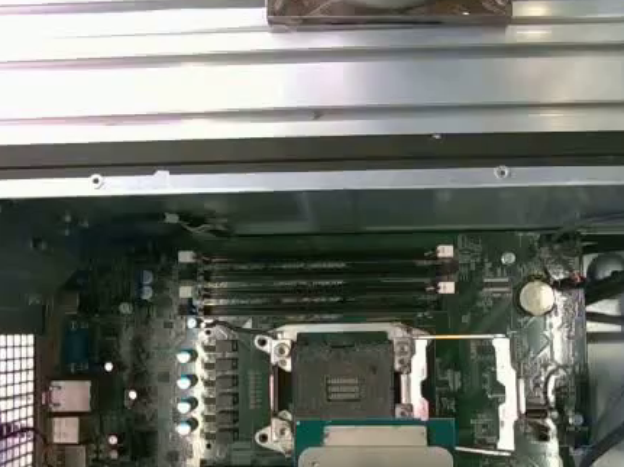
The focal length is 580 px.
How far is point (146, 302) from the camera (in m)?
0.34
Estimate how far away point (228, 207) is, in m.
0.29
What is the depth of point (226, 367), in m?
0.33
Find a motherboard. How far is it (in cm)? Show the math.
Location: (200, 343)
Edge pixels: (43, 387), (584, 392)
Size in pixels = √((584 − 43)² + (392 − 387)²) = 541 px
Real size ≈ 30.3 cm
Depth = focal length × real size ÷ size in pixels = 580 × 30.3 ÷ 541 = 32.5 cm
